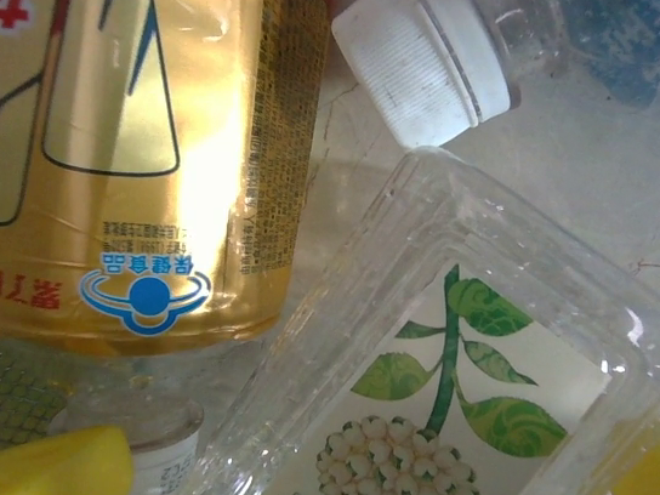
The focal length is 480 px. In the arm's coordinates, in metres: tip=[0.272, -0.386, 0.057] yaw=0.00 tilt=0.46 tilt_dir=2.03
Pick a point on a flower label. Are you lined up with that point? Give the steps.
Flower label: at (445, 414)
Where the gripper would land: (368, 449)
Gap right in the picture ≈ 0.016 m
Gap up in the picture ≈ 0.016 m
Picture right, in the arm's axes = (cos(yaw), sin(yaw)) = (cos(0.00), sin(0.00)) = (1.000, 0.000)
Picture up, in the arm's axes = (-sin(yaw), cos(yaw)) = (0.000, 1.000)
Move = gap right * picture right + gap up * picture up = 0.016 * (1.000, 0.000) + 0.016 * (0.000, 1.000) = (0.016, 0.016) m
Target = tip + move = (0.272, -0.386) + (0.016, 0.016) = (0.288, -0.370) m
Distance to move = sqrt(0.016^2 + 0.016^2) = 0.023 m
Lined up (within 0.02 m)? 0.023 >= 0.02, so no
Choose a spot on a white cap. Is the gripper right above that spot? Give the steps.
White cap: at (425, 57)
Where the gripper would land: (368, 449)
Gap right in the picture ≈ 0.013 m
Gap up in the picture ≈ 0.069 m
Picture right, in the arm's axes = (cos(yaw), sin(yaw)) = (cos(0.00), sin(0.00)) = (1.000, 0.000)
Picture up, in the arm's axes = (-sin(yaw), cos(yaw)) = (0.000, 1.000)
Move = gap right * picture right + gap up * picture up = 0.013 * (1.000, 0.000) + 0.069 * (0.000, 1.000) = (0.013, 0.069) m
Target = tip + move = (0.272, -0.386) + (0.013, 0.069) = (0.285, -0.317) m
Distance to move = sqrt(0.013^2 + 0.069^2) = 0.070 m
Lined up (within 0.02 m)? 0.070 >= 0.02, so no
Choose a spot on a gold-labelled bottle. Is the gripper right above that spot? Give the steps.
Gold-labelled bottle: at (141, 158)
Where the gripper would land: (368, 449)
Gap right in the picture ≈ -0.030 m
Gap up in the picture ≈ 0.053 m
Picture right, in the arm's axes = (cos(yaw), sin(yaw)) = (cos(0.00), sin(0.00)) = (1.000, 0.000)
Picture up, in the arm's axes = (-sin(yaw), cos(yaw)) = (0.000, 1.000)
Move = gap right * picture right + gap up * picture up = -0.030 * (1.000, 0.000) + 0.053 * (0.000, 1.000) = (-0.030, 0.053) m
Target = tip + move = (0.272, -0.386) + (-0.030, 0.053) = (0.242, -0.333) m
Distance to move = sqrt((-0.030)^2 + 0.053^2) = 0.061 m
Lined up (within 0.02 m)? 0.061 >= 0.02, so no
